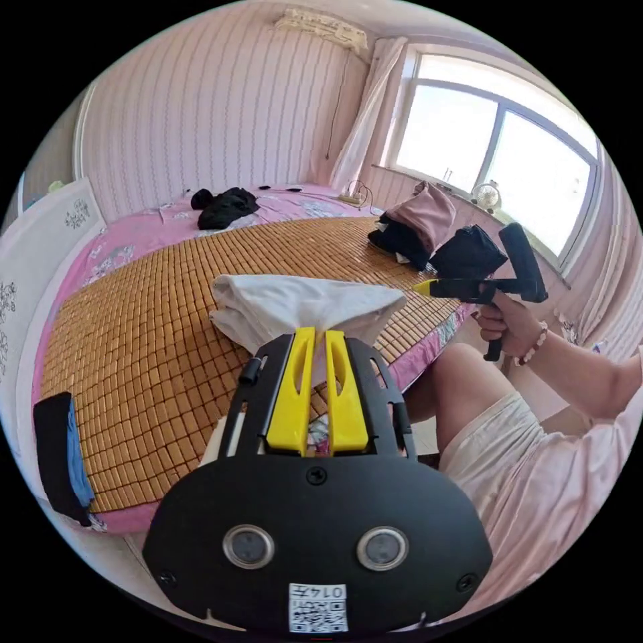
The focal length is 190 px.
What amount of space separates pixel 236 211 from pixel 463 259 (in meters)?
1.314

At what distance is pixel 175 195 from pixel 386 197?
2499 mm

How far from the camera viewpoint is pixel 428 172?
1684 mm

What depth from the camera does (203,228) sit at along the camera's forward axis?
847 mm

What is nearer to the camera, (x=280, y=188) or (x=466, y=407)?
(x=466, y=407)

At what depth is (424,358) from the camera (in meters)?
0.541

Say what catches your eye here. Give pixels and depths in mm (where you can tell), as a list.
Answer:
- white long sleeve [295,305]
- woven bamboo mat [155,335]: 400 mm
- bright window [495,155]

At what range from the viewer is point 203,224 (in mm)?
843

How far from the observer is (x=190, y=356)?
1.255 feet

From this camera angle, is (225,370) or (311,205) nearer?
(225,370)

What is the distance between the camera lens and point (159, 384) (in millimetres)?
318

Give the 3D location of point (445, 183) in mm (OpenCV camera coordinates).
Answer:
(1438, -1722, 1558)

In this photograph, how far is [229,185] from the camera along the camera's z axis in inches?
62.42

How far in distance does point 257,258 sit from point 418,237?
735 millimetres

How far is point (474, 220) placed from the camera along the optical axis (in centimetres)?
140.3

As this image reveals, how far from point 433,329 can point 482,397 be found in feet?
1.041

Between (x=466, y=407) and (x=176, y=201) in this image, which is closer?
(x=466, y=407)

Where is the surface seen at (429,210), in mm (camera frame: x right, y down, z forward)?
(522, -585, 745)
